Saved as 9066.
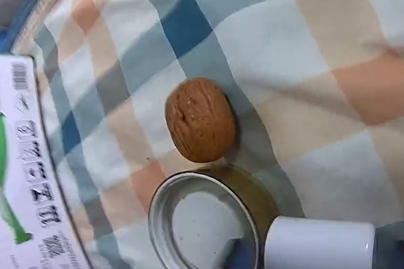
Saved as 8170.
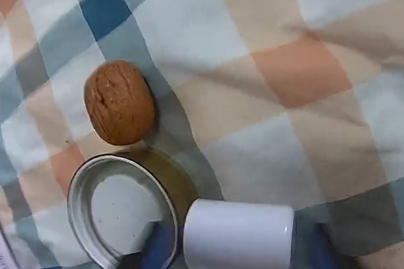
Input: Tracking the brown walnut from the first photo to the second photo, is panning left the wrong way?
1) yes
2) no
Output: 2) no
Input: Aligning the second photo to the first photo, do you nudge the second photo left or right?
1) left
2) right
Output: 2) right
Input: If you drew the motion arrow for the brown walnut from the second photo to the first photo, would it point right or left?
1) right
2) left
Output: 1) right
